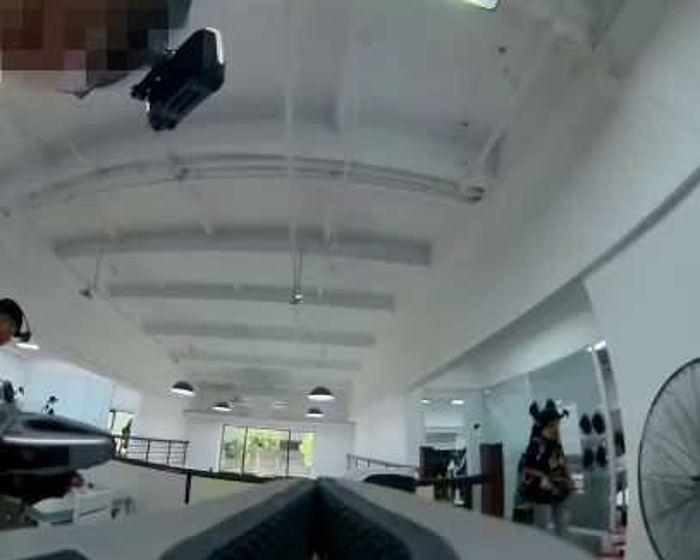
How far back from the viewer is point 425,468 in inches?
109.05

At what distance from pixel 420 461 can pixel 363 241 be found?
302.7 centimetres

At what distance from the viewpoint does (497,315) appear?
2084 millimetres

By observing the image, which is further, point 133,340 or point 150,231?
point 133,340

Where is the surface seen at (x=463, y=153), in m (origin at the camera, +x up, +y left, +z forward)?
(1.142, -0.998, 2.251)

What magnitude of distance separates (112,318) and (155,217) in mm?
3715

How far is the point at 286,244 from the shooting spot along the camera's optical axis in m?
3.306

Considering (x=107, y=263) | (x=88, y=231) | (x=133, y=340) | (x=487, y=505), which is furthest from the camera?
(x=133, y=340)

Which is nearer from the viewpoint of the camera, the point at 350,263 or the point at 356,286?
the point at 350,263

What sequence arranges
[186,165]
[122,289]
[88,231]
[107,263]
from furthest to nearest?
[122,289] → [107,263] → [88,231] → [186,165]

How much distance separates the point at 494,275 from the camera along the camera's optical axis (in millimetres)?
2216

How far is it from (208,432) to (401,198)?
24.848 feet

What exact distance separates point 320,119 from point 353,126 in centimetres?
36.8

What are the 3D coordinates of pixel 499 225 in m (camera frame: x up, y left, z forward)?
(0.517, -1.305, 2.223)

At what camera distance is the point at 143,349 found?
5.250 meters

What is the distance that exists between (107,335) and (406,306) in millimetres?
6358

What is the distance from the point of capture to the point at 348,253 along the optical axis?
11.149ft

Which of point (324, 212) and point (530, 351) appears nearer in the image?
point (324, 212)

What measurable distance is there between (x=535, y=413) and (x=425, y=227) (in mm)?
3204

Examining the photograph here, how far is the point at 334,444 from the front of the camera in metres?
6.191

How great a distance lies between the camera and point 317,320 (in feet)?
17.259

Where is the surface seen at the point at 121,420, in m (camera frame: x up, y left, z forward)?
(-3.482, 6.256, 4.776)

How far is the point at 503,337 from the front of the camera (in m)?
2.163
